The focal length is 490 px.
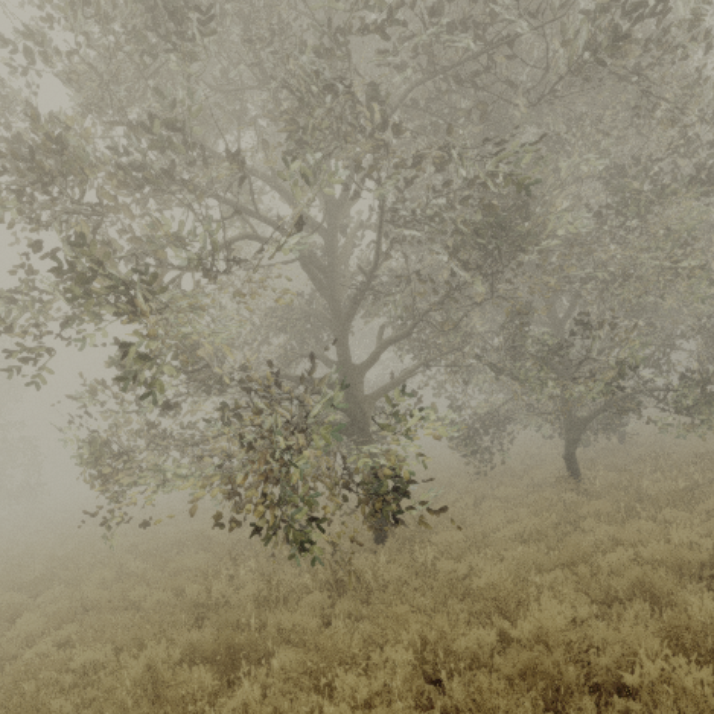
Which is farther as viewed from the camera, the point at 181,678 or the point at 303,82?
the point at 303,82

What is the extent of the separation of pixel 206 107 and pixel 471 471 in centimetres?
1484

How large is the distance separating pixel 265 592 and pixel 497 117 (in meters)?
9.94

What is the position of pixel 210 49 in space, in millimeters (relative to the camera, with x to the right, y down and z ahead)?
(-2549, -5205, 8756)

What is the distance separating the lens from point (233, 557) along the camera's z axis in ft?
31.9

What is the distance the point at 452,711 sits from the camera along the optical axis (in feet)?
14.3

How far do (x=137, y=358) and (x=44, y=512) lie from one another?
34637mm

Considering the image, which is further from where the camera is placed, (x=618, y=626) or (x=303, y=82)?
(x=303, y=82)

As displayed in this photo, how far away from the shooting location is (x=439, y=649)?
4726 millimetres

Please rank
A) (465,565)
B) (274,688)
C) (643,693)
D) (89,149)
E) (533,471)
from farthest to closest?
(533,471), (465,565), (89,149), (274,688), (643,693)

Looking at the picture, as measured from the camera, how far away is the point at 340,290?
11.6 m

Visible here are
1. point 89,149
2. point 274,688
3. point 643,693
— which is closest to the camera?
point 643,693

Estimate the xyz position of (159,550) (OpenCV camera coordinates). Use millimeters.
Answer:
(-5521, 5400, 12681)

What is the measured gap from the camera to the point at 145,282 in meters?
5.61

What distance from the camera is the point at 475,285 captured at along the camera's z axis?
9.01 metres

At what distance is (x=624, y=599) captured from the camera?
20.1 feet

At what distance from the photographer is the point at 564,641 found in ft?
16.2

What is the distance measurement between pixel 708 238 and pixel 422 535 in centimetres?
1046

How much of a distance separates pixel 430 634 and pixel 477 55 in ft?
25.8

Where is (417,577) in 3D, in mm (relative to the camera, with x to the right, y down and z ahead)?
(972, 3621, 7699)

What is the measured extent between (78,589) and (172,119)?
378 inches

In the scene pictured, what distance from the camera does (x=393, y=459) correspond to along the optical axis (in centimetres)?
616
